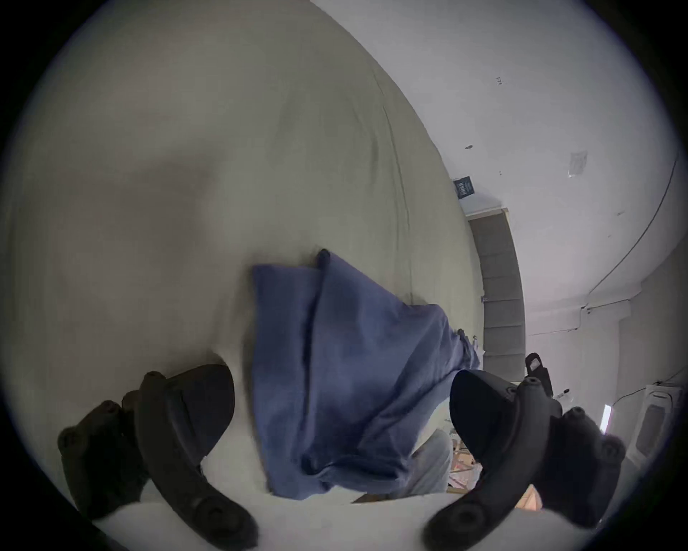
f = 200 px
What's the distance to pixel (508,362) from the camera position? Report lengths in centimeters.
About 82.4 cm.
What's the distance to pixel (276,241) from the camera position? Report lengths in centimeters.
About 12.0 cm.
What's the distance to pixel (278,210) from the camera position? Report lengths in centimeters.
About 12.3 cm.
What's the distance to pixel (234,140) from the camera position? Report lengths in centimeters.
About 9.8 cm.
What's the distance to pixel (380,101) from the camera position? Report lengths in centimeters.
About 31.8 cm.
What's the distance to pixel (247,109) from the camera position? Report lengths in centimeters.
About 10.4 cm.
